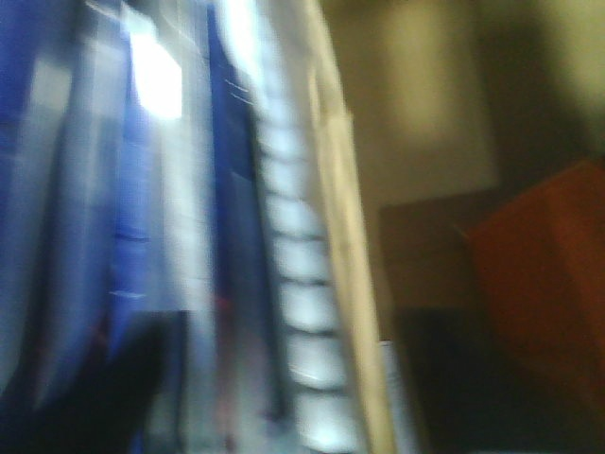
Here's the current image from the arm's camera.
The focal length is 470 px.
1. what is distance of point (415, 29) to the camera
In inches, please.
13.1 in
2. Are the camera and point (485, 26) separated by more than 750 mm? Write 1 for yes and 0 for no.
0
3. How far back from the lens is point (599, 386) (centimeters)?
19.0 cm
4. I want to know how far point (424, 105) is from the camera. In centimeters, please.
32.4 cm
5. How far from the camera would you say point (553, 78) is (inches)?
12.6 in
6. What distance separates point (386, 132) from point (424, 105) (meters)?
0.034 m
